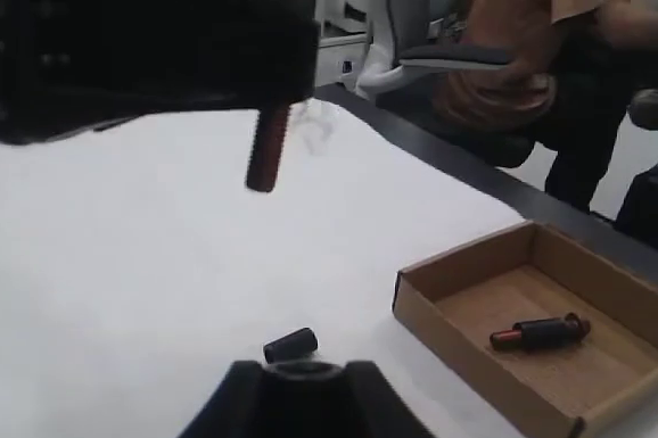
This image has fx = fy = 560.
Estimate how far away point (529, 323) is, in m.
0.41
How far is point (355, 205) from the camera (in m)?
0.56
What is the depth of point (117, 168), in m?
0.59
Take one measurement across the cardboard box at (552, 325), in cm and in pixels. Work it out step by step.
Actual span ≈ 15.6 cm
Opposite edges: (464, 245), (637, 403)
Span in the image = √((637 - 464)² + (403 - 245)²) = 234 px
